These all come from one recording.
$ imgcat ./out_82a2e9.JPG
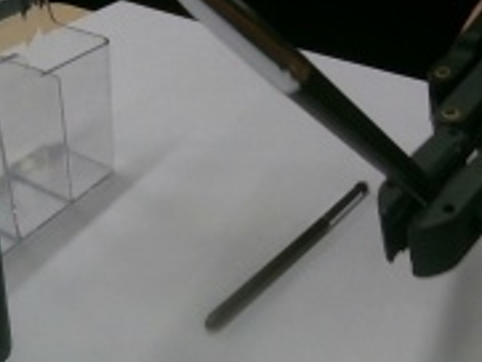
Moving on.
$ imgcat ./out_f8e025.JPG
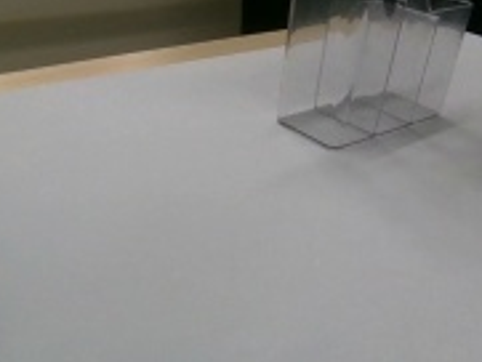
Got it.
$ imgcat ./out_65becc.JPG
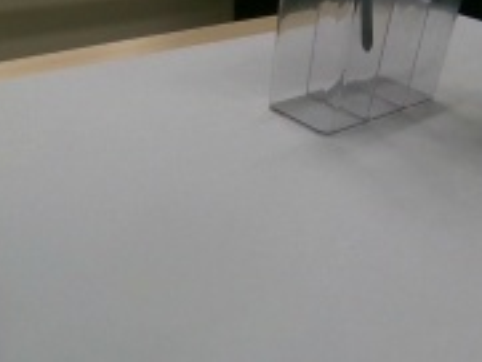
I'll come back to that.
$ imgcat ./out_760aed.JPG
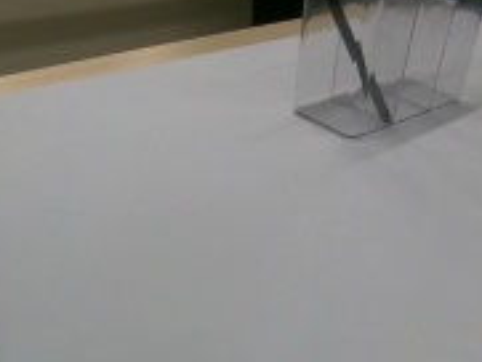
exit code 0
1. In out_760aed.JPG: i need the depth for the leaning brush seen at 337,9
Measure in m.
Around 0.369 m
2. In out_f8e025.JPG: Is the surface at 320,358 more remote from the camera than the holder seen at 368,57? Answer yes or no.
No
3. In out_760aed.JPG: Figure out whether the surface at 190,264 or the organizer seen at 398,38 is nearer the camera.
The surface at 190,264
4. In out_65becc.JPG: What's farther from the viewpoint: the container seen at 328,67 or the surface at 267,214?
The container seen at 328,67
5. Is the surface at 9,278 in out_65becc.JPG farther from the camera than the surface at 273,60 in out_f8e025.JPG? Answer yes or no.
No
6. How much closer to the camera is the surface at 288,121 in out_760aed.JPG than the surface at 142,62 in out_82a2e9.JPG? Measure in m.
0.078 m
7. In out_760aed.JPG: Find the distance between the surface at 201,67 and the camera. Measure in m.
Around 0.497 m
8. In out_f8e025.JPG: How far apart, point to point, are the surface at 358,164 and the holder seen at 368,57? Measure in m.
Around 0.067 m
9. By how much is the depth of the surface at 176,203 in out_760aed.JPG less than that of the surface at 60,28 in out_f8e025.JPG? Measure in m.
1.224 m
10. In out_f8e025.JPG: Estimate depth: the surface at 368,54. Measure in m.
Around 0.369 m
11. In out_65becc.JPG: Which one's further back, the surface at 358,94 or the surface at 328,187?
The surface at 358,94
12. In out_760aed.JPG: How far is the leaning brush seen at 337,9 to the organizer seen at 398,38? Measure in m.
Around 0.043 m
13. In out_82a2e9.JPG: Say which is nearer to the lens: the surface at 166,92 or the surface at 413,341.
The surface at 413,341
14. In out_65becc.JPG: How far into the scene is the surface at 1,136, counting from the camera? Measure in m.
Around 0.352 m
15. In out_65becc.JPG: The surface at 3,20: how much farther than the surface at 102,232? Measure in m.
Around 1.168 m
